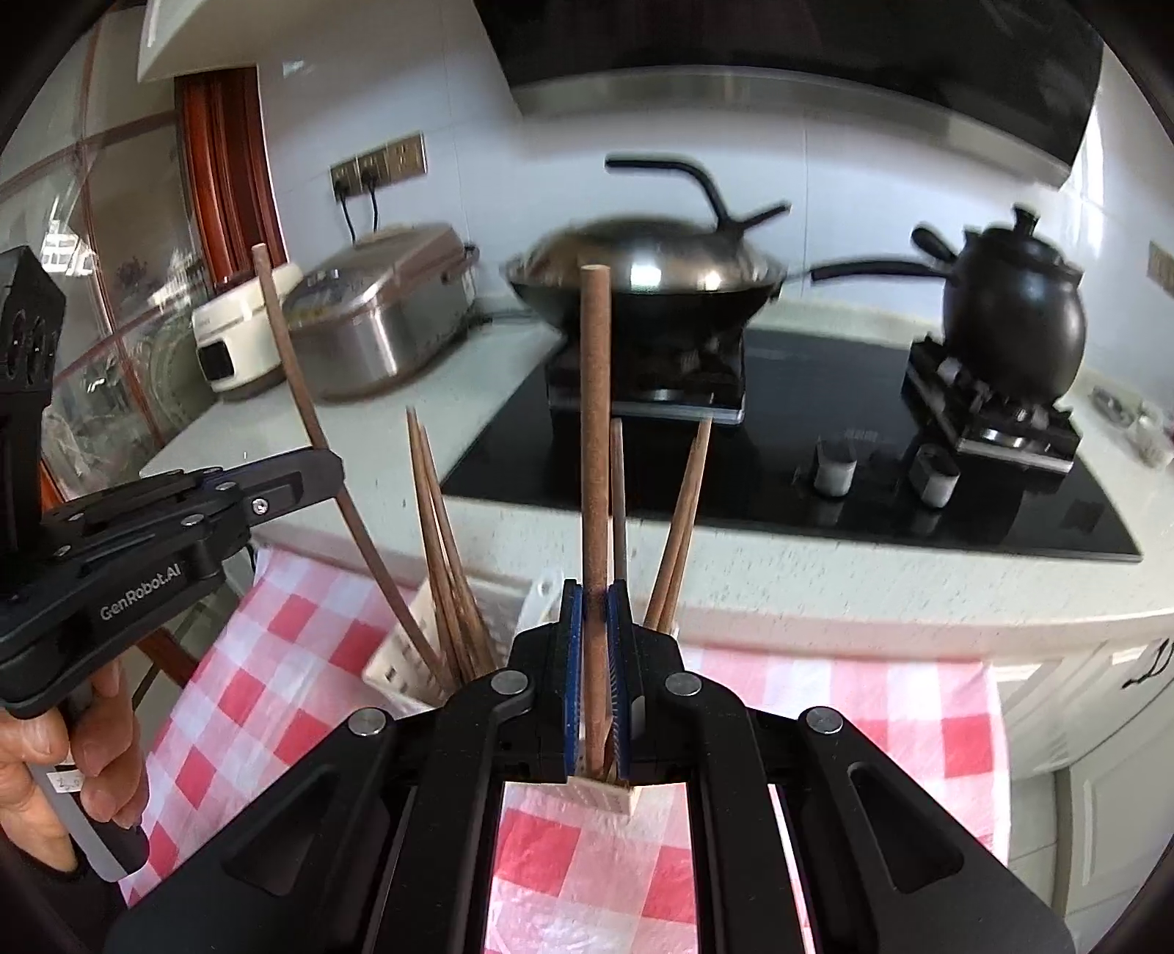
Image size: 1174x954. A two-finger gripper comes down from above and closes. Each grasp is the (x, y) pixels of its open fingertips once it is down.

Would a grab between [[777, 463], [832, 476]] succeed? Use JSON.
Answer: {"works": false, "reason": "finger_hits_object"}

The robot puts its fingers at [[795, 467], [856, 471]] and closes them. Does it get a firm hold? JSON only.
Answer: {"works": true}

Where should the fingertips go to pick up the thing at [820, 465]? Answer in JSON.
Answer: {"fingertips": [[799, 476], [858, 484]]}

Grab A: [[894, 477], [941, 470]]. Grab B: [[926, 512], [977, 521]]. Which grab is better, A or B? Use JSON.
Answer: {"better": "A", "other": "slips"}

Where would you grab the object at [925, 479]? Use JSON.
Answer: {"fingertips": [[897, 471], [958, 506]]}

